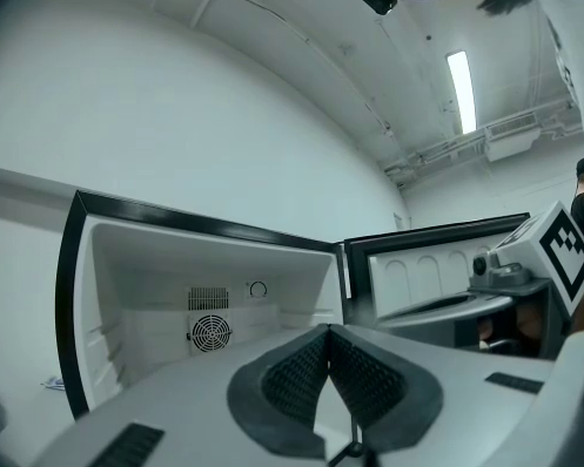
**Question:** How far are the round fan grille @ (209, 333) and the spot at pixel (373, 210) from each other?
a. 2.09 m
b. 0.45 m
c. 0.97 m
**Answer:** a. 2.09 m

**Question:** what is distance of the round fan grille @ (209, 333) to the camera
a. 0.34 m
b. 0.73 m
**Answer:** a. 0.34 m

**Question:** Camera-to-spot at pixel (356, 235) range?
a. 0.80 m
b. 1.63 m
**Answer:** b. 1.63 m

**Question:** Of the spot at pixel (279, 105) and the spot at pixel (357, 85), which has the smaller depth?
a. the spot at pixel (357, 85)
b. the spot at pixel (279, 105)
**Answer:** b. the spot at pixel (279, 105)

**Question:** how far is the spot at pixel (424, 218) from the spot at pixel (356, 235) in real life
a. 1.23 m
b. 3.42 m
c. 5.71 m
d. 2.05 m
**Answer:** d. 2.05 m

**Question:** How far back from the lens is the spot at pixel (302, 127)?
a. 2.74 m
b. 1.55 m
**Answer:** b. 1.55 m

